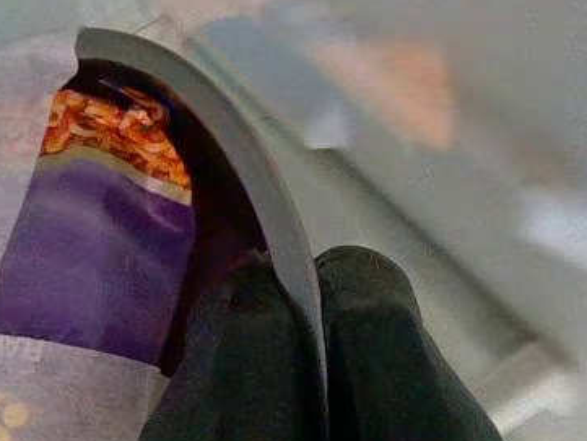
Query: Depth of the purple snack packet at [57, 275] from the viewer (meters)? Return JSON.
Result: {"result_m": 0.103}
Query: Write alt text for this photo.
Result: A purple packet with an orange food picture beside a curved grey edge and two dark gripper fingers.
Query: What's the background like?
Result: Blurry and mostly grey
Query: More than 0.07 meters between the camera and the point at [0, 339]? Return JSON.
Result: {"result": true}
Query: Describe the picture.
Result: Two dark gripper fingers sit either side of a thin, curved grey edge, with a purple and orange packet on the left and a blurry grey background.
